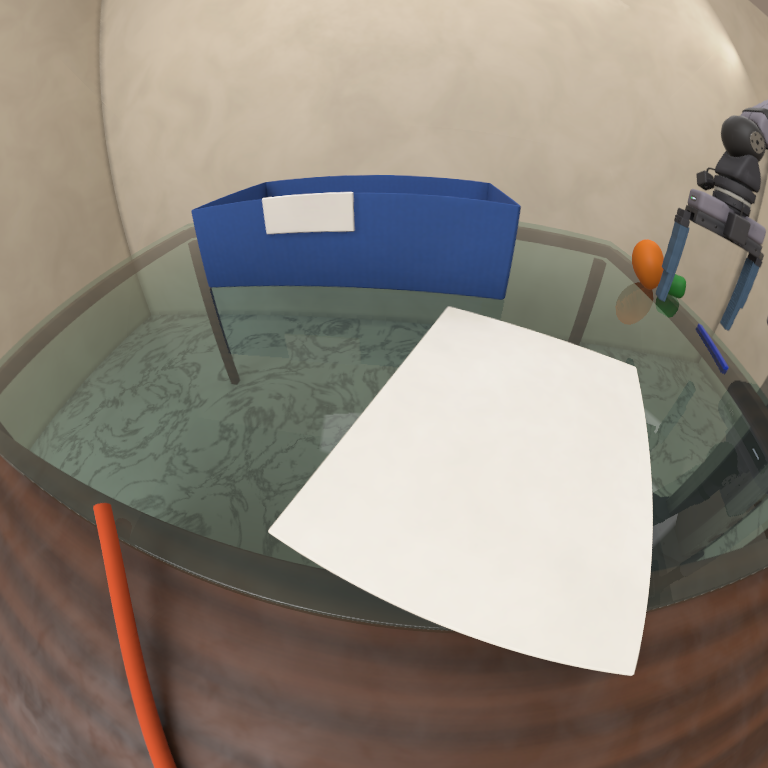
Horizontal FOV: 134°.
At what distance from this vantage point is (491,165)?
121.7cm

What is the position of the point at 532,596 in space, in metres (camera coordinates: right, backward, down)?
(0.089, -0.156, 0.128)

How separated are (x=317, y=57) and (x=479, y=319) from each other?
1.557 metres

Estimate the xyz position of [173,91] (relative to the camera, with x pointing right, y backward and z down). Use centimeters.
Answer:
(-113.8, -100.7, -158.1)

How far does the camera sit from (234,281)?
47.7cm

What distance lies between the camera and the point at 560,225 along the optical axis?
1.333 m

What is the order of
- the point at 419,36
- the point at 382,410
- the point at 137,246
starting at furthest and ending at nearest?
the point at 137,246
the point at 419,36
the point at 382,410

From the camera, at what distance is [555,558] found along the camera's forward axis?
6.79 inches

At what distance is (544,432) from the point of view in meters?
0.254

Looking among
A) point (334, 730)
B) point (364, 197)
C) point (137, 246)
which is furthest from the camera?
point (137, 246)

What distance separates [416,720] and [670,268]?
1.856 feet

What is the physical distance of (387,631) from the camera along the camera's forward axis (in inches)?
7.02

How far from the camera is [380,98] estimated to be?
1.075 metres

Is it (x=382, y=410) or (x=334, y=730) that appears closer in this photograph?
(x=334, y=730)

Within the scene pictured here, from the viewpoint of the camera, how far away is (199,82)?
99.3 centimetres

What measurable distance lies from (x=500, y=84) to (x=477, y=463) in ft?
5.230

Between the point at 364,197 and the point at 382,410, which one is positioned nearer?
the point at 382,410

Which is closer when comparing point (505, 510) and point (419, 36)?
point (505, 510)

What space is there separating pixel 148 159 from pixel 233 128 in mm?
644

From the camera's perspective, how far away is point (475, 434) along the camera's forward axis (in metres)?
0.255

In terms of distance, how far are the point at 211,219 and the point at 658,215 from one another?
1.953 meters

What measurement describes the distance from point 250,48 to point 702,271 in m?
2.736

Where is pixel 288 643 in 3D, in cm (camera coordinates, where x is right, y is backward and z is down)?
(-6.5, -16.8, 17.6)
